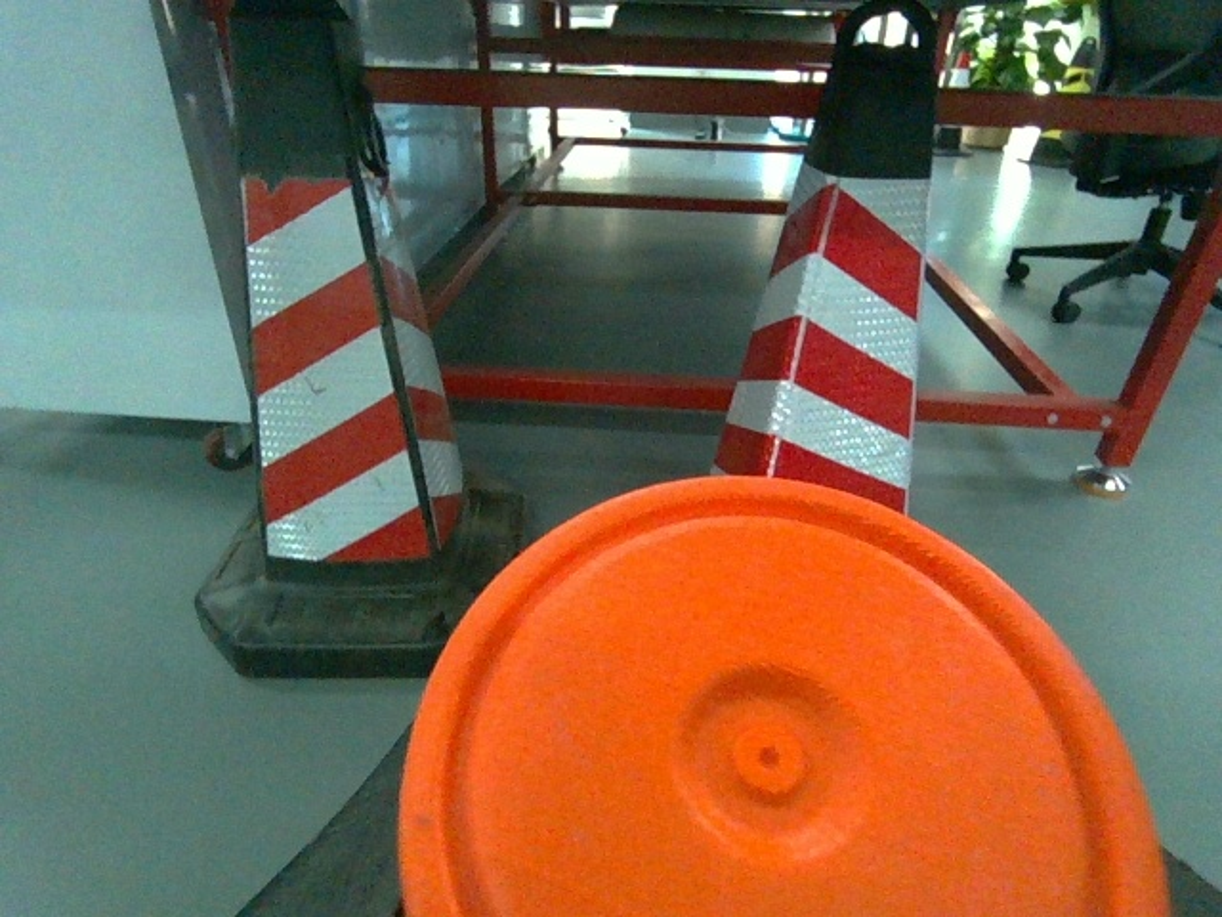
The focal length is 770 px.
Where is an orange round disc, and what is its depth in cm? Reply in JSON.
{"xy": [745, 696], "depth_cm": 7.4}
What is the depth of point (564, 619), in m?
0.071
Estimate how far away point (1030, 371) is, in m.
1.300
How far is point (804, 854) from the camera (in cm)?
7.0
